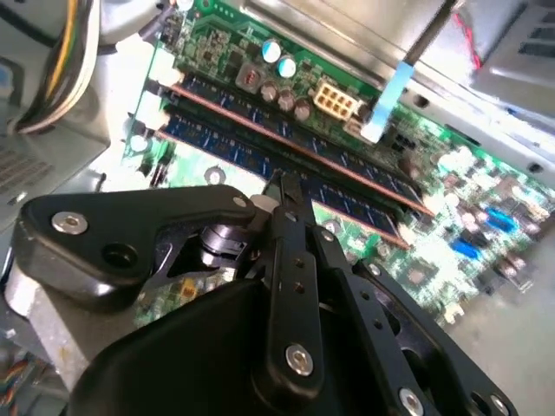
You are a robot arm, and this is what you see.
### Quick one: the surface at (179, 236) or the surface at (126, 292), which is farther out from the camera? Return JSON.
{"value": "surface at (179, 236)"}

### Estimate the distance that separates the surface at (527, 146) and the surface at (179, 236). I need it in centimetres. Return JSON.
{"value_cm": 20.7}

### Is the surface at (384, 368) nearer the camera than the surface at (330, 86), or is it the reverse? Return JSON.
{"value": "surface at (384, 368)"}

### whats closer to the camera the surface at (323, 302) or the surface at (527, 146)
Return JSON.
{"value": "surface at (323, 302)"}

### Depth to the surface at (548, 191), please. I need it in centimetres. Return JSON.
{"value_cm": 19.8}

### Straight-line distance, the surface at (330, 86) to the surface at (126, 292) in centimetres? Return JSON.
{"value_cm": 12.7}

